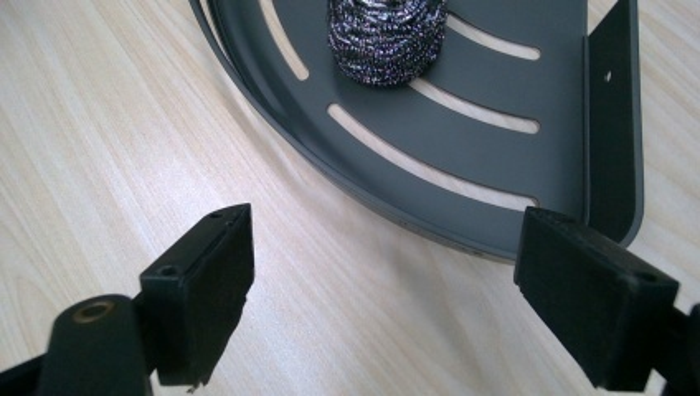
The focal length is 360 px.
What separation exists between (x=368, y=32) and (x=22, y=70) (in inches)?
8.78

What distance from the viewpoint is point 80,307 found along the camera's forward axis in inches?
2.48

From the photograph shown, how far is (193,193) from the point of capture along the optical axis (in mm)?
197

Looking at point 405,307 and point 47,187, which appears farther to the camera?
point 47,187

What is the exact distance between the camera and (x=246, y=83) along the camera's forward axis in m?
0.194

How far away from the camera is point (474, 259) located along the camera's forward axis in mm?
174

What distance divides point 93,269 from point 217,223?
0.527 feet

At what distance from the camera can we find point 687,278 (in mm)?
162

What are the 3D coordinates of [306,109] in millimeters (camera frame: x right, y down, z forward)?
(-23, -48, 194)

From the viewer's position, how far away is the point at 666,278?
0.062 m

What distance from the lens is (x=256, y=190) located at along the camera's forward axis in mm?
193

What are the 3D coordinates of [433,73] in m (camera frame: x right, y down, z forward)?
(0.045, -0.067, 0.189)

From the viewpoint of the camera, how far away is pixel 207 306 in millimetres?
71

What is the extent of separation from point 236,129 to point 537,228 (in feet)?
0.534

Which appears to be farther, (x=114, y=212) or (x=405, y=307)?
(x=114, y=212)

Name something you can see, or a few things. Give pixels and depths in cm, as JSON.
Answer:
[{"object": "scourer", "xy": [385, 38], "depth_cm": 15.8}]

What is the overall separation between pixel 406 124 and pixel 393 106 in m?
0.012

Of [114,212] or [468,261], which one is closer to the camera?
[468,261]
